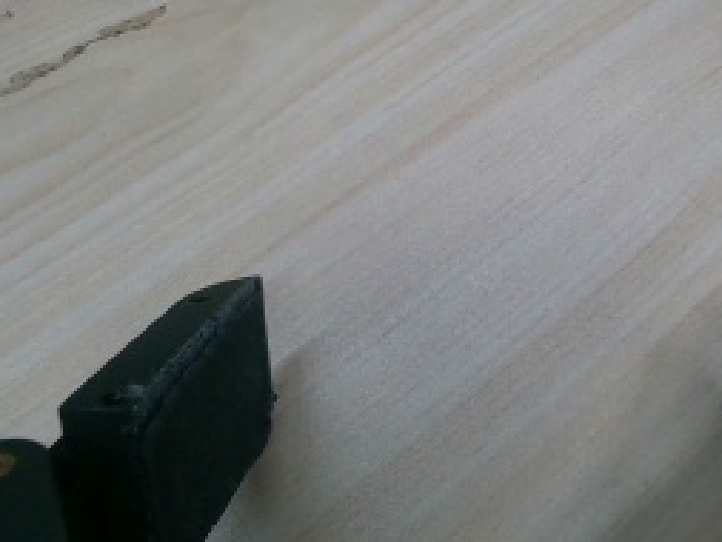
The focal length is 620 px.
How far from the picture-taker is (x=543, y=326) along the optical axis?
109 millimetres

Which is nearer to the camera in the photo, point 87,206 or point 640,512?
point 640,512

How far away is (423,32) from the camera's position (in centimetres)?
14.8

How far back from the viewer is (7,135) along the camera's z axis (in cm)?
14.7

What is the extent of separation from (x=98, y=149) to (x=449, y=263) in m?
0.080

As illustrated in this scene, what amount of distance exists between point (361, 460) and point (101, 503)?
46mm

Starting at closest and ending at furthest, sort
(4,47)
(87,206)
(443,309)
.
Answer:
(443,309) < (87,206) < (4,47)

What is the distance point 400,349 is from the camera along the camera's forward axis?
4.37 inches

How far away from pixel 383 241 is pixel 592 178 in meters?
0.045

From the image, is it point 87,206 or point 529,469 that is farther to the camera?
point 87,206

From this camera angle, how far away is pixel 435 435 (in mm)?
103

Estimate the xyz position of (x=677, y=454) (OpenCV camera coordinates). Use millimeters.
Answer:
(52, 30, 95)

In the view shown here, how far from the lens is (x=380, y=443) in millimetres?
104

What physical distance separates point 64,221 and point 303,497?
0.075m

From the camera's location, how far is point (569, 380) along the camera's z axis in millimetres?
103

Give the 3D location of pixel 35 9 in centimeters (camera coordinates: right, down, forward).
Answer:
(-7.9, -6.4, 16.6)

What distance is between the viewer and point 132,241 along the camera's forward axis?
130 mm

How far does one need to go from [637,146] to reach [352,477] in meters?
0.088

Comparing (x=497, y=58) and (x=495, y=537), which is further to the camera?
(x=497, y=58)

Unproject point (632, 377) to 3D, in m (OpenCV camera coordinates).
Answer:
(0.047, 0.019, 0.102)

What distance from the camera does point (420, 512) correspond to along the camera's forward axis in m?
0.097

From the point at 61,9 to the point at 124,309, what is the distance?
0.089 meters

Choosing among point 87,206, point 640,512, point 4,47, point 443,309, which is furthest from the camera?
point 4,47
